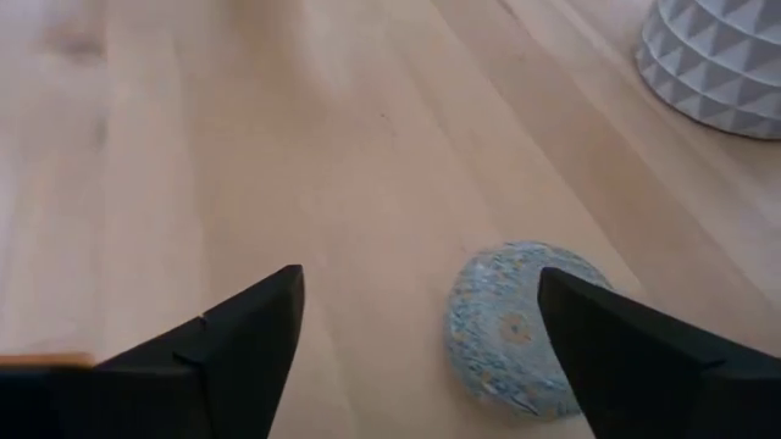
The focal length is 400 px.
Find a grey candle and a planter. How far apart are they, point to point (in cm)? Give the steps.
Grey candle: pixel (519, 327), depth ≈ 13.7 cm
Planter: pixel (720, 61), depth ≈ 20.4 cm
Gap in the image plane ≈ 17.4 cm
Depth gap = 20.4 − 13.7 = 6.7 cm
Total distance = √(gap in the image plane² + depth gap²) = √(17.4² + 6.7²) = 18.6 cm
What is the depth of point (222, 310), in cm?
7.8
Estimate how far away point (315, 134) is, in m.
0.234
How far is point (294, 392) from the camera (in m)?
0.163
